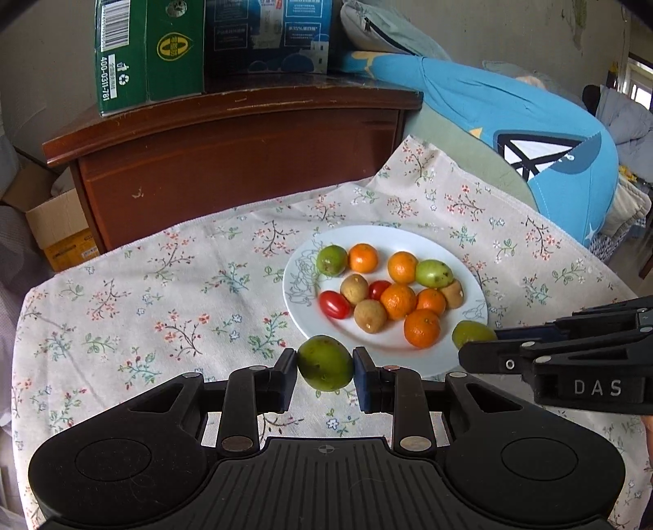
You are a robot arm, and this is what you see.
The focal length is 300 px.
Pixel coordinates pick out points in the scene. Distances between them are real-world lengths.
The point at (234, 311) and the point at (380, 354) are 5.3 inches apart.
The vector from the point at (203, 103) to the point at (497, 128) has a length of 13.3 inches.
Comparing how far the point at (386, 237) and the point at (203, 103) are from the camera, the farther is the point at (386, 237).
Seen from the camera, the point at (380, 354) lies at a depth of 9.4 inches.
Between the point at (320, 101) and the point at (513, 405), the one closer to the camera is the point at (513, 405).
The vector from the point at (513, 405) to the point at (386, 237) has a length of 11.8 inches.
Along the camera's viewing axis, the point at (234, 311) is 10.6 inches out.
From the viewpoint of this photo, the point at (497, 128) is 11.7 inches away.
